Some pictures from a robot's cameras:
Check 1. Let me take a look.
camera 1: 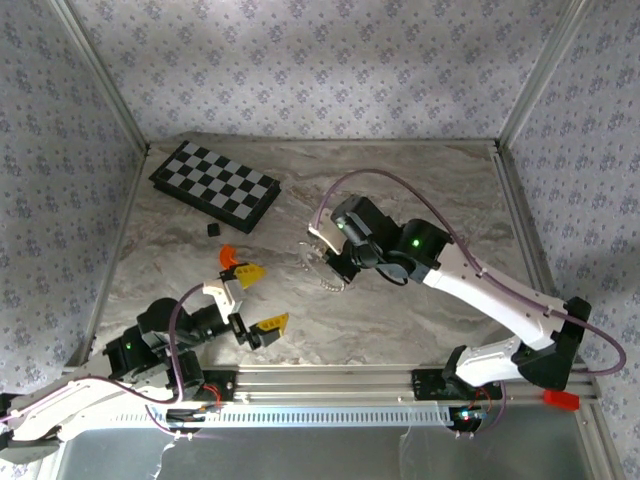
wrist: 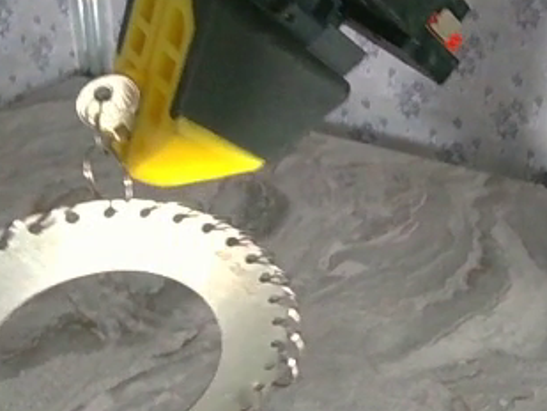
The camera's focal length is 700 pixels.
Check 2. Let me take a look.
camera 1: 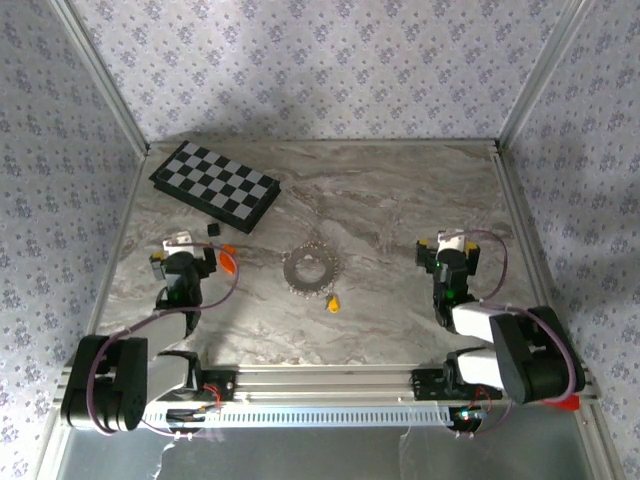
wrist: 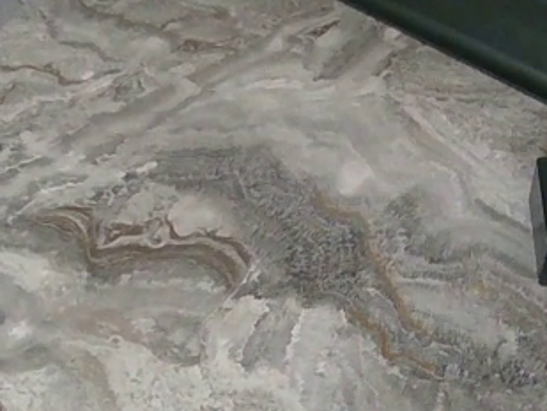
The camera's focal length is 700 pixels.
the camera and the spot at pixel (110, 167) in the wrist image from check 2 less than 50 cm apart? Yep.
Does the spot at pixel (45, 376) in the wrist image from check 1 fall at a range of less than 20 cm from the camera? Nope.
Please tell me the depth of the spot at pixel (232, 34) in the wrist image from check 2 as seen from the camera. Approximately 28.5 cm.
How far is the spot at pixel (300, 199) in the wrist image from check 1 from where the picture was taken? Approximately 68.7 cm.
